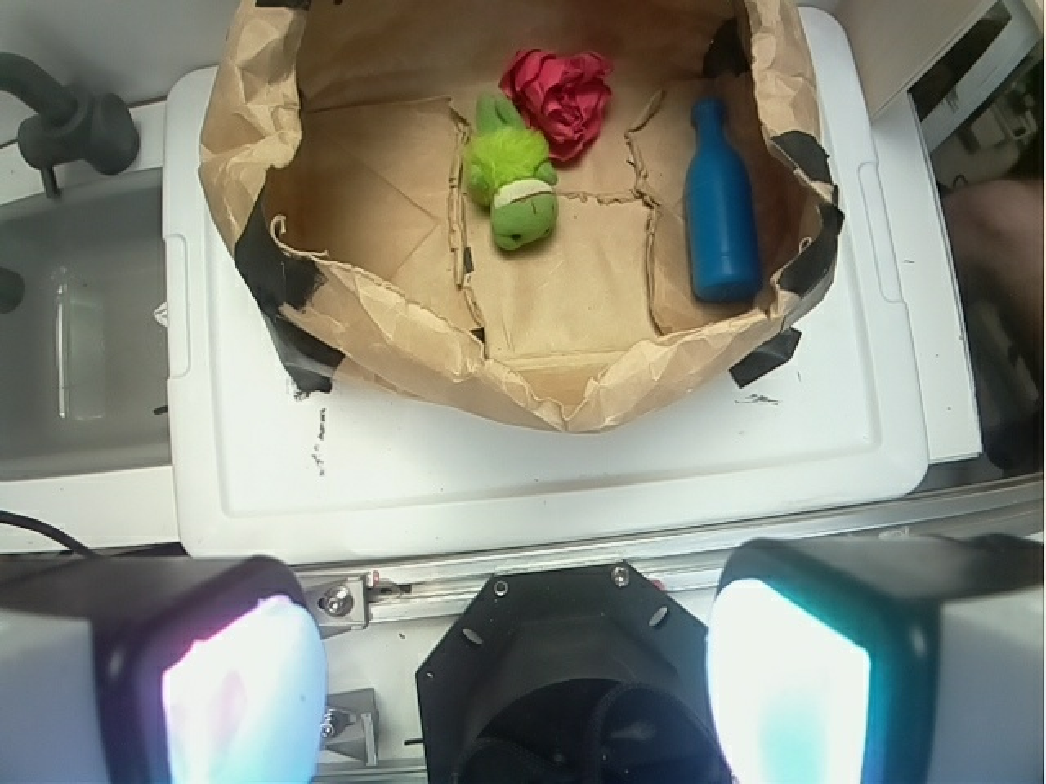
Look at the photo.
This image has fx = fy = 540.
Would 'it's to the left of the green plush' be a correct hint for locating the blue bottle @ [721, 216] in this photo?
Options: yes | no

no

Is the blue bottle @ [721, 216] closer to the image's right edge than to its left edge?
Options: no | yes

yes

